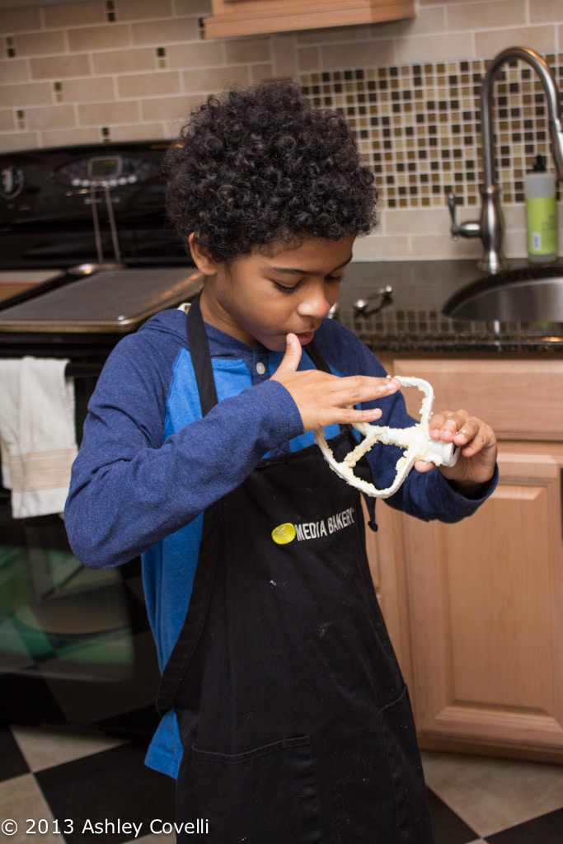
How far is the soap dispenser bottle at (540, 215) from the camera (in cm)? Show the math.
Endpoints: (538, 155), (543, 262)
Actual size ≈ 23.0 cm
Size in the image = √((543 - 538)² + (262 - 155)²) = 107 px
Focal length ≈ 1000 px
Depth = focal length · actual size / size in the image = 1000 · 23.0 / 107 = 215.0 cm
